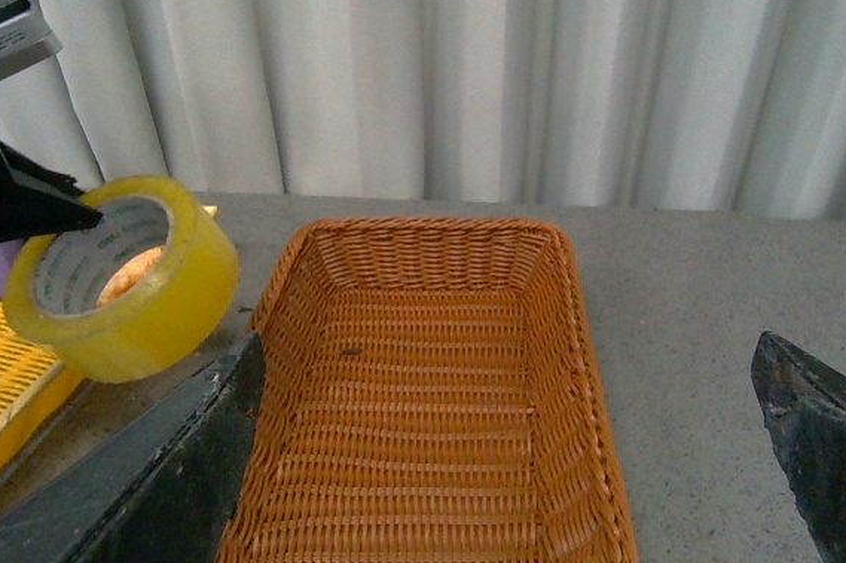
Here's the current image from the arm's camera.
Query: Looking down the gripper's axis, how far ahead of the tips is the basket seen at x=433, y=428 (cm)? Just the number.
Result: 20.1
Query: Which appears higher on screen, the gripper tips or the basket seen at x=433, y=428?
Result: the gripper tips
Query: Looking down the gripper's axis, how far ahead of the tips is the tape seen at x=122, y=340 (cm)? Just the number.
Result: 14.6
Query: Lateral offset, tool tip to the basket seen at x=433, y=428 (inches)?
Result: 0.7 to the left
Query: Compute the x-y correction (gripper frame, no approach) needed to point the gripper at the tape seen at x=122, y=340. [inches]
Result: 6.7 to the left, then 5.2 down
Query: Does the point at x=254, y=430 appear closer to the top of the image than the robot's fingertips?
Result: no
